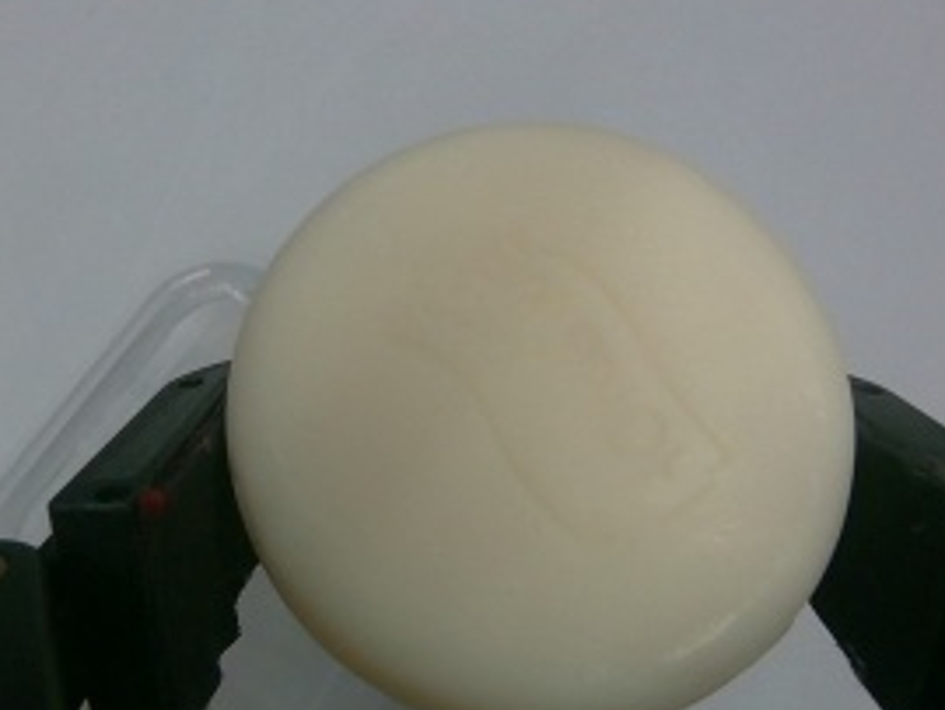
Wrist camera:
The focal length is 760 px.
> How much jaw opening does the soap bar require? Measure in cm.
6.0cm
